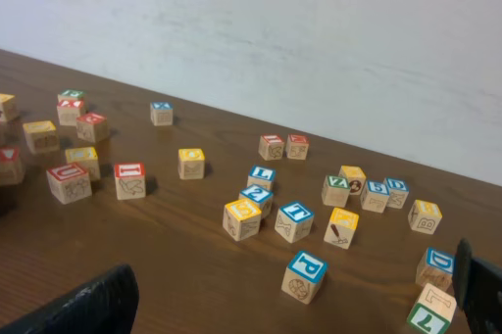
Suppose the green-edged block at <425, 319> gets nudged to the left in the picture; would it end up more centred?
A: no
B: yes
B

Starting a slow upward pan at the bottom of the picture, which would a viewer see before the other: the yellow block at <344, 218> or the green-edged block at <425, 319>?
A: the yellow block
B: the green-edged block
B

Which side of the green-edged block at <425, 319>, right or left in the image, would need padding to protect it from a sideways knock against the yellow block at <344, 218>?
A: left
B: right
A

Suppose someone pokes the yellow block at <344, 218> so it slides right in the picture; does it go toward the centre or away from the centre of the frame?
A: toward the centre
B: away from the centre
B

